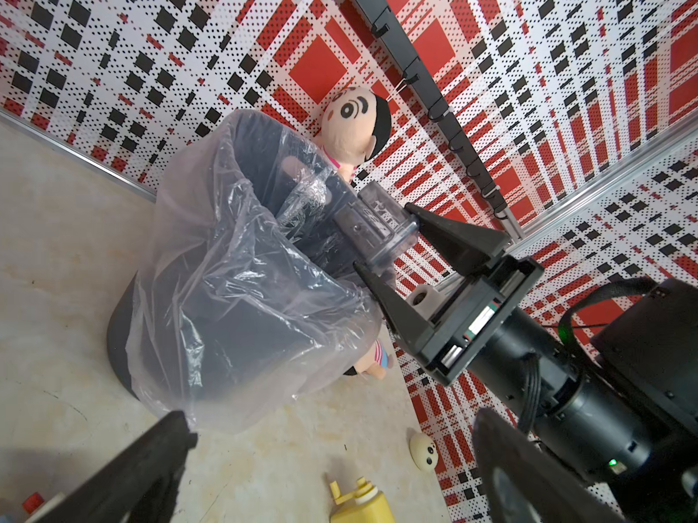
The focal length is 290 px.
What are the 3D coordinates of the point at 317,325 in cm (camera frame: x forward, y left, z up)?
(21.3, 2.4, -4.4)

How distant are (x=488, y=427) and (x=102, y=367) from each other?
394 millimetres

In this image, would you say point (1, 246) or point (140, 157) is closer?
point (1, 246)

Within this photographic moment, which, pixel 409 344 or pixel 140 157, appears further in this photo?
pixel 140 157

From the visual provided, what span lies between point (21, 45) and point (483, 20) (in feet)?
2.192

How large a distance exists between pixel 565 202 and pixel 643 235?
0.546 feet

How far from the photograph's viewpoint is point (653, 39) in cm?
56.7

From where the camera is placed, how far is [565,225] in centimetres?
81.9

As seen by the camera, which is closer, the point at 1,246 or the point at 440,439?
the point at 1,246

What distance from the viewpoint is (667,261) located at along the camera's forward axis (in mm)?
669

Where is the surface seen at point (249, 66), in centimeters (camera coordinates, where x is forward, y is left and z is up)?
(44.8, 15.7, 28.8)

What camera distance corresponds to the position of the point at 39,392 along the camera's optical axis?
26.3cm

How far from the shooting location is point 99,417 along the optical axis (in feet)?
0.943

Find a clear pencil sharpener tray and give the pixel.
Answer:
[377,227]

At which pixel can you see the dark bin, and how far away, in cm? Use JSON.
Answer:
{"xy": [251, 280], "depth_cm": 19.0}

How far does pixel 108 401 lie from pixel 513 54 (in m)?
0.752

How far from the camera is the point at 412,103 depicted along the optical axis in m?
0.544

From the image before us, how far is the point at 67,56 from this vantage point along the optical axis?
385 mm

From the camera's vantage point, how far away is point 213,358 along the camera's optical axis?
19.4 centimetres
